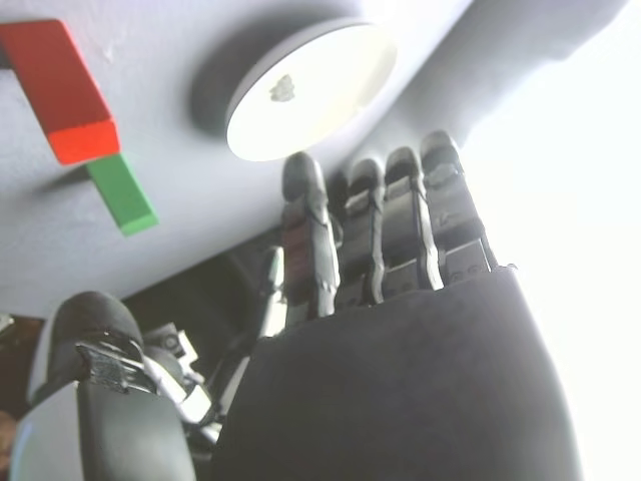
camera range to the spot at <95, 149>: 6 inches
